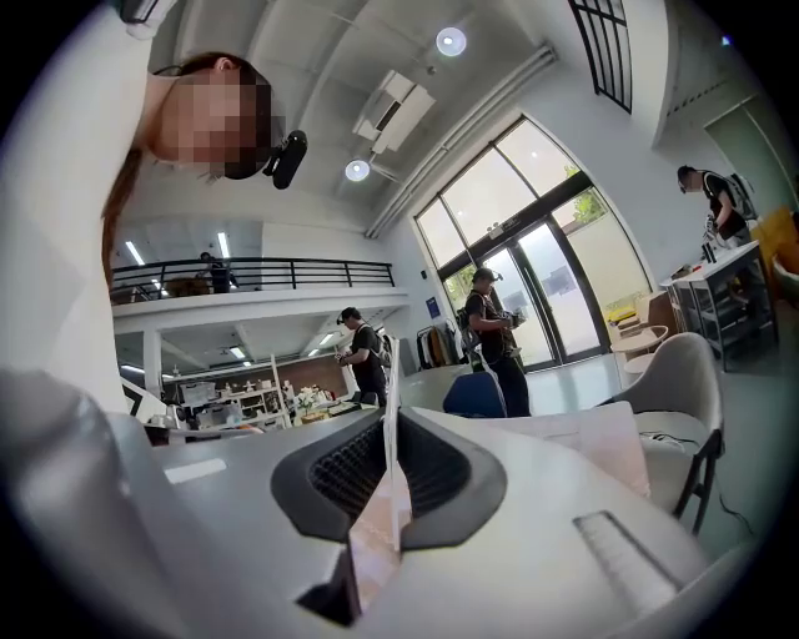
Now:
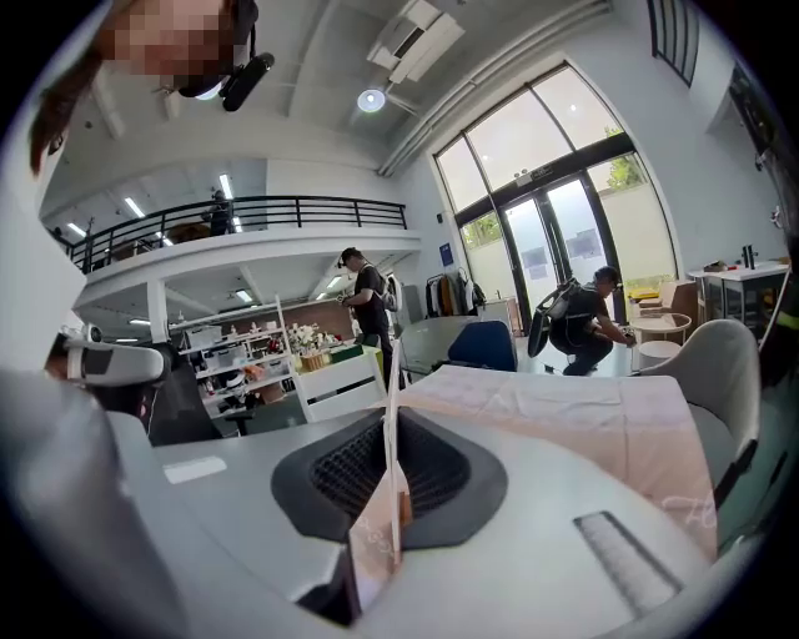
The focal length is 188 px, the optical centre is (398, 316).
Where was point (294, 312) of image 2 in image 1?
[285, 368]
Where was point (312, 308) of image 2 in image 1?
[304, 365]
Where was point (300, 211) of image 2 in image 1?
[294, 273]
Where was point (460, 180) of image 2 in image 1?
[439, 238]
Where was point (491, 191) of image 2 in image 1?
[468, 246]
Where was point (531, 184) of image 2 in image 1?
[502, 235]
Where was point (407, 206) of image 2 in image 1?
[393, 265]
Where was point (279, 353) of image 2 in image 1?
[273, 413]
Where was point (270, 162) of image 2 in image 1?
[265, 226]
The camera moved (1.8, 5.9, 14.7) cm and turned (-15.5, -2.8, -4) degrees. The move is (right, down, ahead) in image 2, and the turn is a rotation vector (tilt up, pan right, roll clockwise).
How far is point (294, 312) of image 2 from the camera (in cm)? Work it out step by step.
Match in image 1: (285, 368)
Lens distortion: too large to triangulate
Depth by eye ~ 661.6 cm
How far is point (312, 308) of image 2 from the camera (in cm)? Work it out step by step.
Match in image 1: (304, 365)
Lens distortion: small
With the camera's turn undone = (304, 365) rotated by (15.5, 2.8, 4) degrees = (316, 307)
Parallax in x = 316 - 312 = 4 px, too small to triangulate
Depth by eye ~ 699.6 cm
